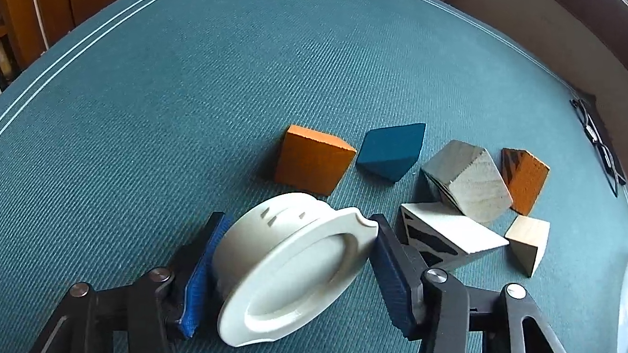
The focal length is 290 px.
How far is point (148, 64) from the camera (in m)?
0.184
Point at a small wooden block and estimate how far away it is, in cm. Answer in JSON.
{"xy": [528, 243], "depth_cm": 12.8}
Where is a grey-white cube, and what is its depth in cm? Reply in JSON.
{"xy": [467, 182], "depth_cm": 12.7}
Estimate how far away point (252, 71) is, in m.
0.195
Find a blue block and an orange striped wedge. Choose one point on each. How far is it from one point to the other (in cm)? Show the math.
Blue block: at (390, 151), depth ≈ 15.2 cm
Orange striped wedge: at (526, 179), depth ≈ 15.5 cm
Gap across the image ≈ 11.4 cm
Depth gap = 15.5 − 15.2 = 0.3 cm
Straight-line distance = √(gap across the image² + depth gap²) = √(11.4² + 0.3²) = 11.4 cm
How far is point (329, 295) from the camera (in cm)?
10.3
